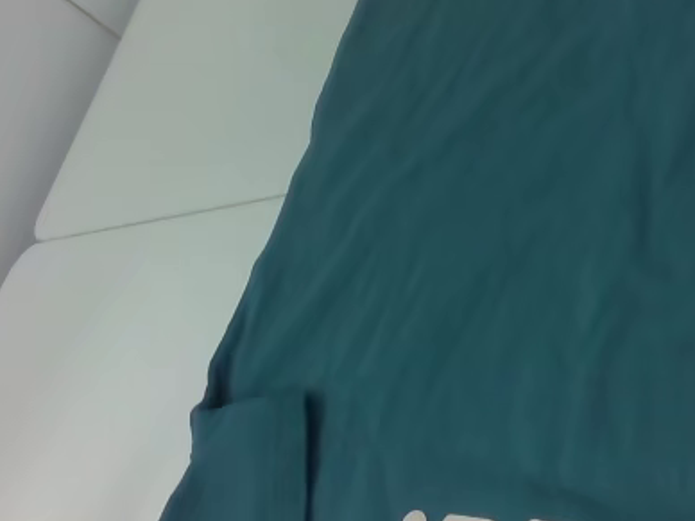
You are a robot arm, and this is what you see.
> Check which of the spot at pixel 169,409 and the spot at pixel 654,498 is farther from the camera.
spot at pixel 169,409
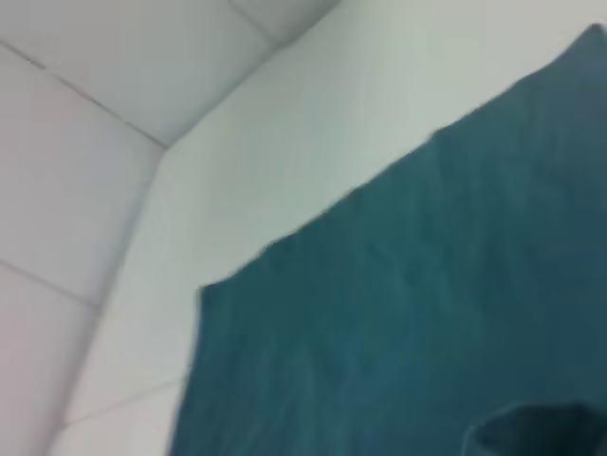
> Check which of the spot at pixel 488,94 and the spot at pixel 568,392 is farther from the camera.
spot at pixel 488,94
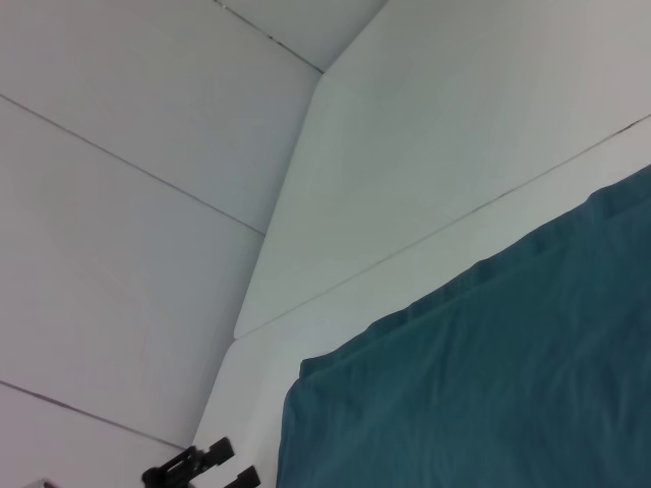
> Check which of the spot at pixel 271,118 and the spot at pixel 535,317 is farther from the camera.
spot at pixel 271,118
